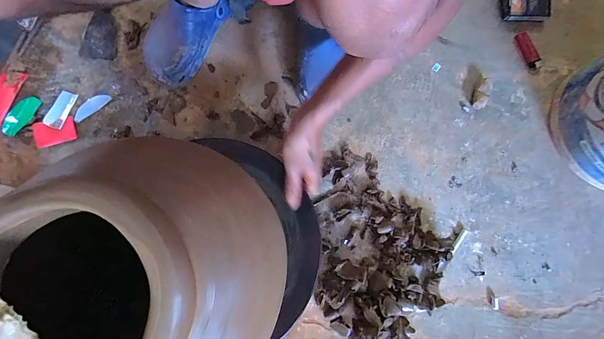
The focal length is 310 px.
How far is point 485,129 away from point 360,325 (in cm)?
44.1

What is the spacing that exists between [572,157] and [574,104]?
9.7 cm

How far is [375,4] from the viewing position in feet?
0.67

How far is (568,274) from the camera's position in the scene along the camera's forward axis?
567 millimetres

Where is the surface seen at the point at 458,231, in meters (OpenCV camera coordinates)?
(0.291, 0.116, 0.573)

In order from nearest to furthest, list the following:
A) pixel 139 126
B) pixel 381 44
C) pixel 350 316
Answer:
1. pixel 381 44
2. pixel 350 316
3. pixel 139 126

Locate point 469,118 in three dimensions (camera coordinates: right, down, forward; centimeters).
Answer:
(33.1, -10.2, 61.1)

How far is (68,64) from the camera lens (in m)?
0.60

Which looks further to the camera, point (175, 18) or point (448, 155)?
point (448, 155)

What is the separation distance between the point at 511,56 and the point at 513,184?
0.27 meters

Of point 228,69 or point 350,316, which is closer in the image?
point 350,316

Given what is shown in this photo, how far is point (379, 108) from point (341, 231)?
253 mm

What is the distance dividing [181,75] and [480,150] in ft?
1.94

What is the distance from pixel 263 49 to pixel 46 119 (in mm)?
426

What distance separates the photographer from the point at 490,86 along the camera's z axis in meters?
0.61

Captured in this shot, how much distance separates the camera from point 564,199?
592 millimetres

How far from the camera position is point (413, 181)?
58.8 cm

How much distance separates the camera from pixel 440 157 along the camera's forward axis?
59.9 centimetres

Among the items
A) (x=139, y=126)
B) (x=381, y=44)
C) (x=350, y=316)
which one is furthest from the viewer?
(x=139, y=126)

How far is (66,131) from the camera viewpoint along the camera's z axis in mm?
577

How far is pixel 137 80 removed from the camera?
603 mm

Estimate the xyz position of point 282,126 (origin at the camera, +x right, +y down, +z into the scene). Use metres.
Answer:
(-0.038, -0.083, 0.597)
